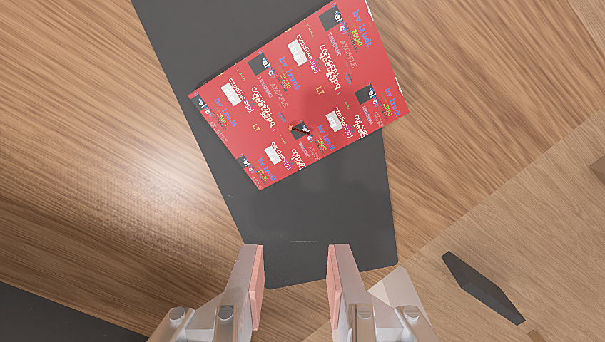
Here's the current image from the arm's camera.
Measured from the fingertips, the book is 18.9cm away.
Between the point at 315,209 and the bolt, the closer to the fingers is the bolt.
The approach-axis offset between the TCP and the point at 263,90 is 18.3cm.
The distance from the camera to the point at 59,209 is 34.5cm.
